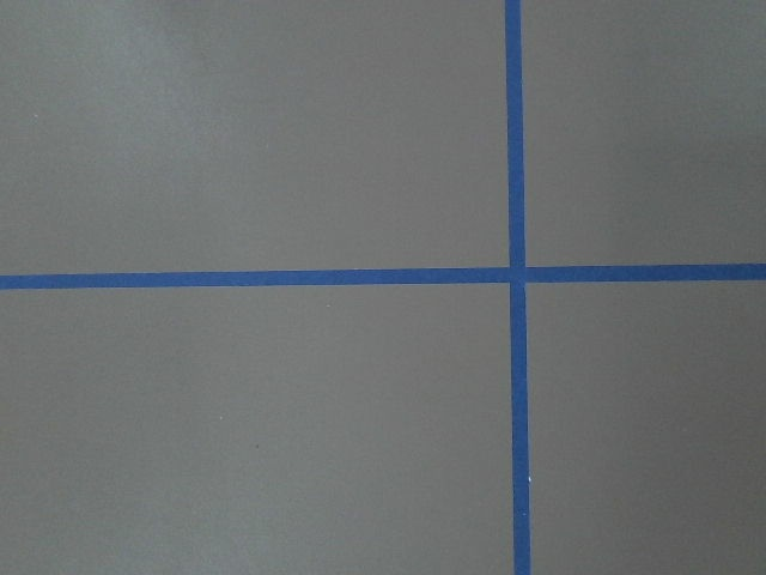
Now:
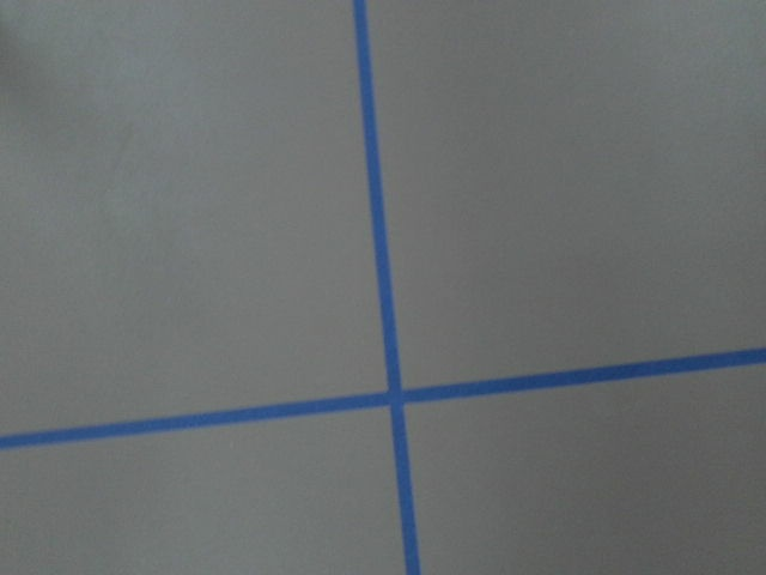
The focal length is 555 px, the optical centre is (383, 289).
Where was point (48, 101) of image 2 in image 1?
out of view
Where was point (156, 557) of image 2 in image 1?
[201, 482]
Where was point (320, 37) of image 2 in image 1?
out of view
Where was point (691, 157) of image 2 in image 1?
out of view
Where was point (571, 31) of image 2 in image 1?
out of view
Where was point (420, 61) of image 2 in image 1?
out of view
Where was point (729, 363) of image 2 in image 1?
out of view
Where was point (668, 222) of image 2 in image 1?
out of view
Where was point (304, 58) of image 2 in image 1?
out of view
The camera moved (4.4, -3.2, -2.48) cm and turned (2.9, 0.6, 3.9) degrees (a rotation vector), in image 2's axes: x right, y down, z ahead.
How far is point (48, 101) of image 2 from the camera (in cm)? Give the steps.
In image 1: out of view, so can't triangulate
Depth by eye ~ 42.9 cm
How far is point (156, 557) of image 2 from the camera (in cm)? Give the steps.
In image 1: (201, 482)
Lens distortion: small
Without the rotation = (201, 482) rotated by (-2.9, -0.6, -3.9) degrees = (206, 527)
Disparity in x = 206 - 156 = 50 px
Pixels from centre = 206 - 383 = -177 px
Depth = (focal length * move right - pixels from centre * move ahead) / disparity = (555 * 4.4 - (-177) * (-2.48)) / 50 = (2442 - 438.96) / 50 = 2003.04 / 50 = 40.1 cm
